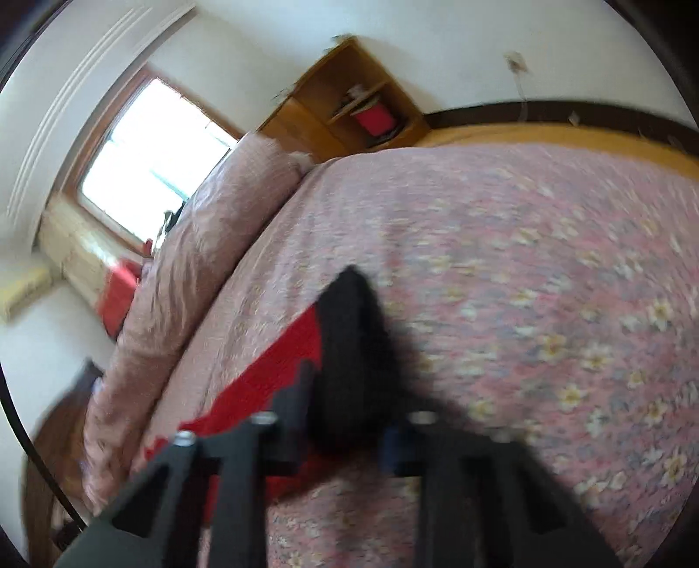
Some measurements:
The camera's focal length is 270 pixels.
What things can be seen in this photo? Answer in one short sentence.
There is a bed with a floral cover, a red and black cloth, a window, a wooden cabinet, a wall outlet and a black gripper.
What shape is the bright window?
The window is rectangular.
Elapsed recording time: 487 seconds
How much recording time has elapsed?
487 seconds
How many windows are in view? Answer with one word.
One
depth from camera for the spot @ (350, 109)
138.7cm
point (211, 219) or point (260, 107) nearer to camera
point (211, 219)
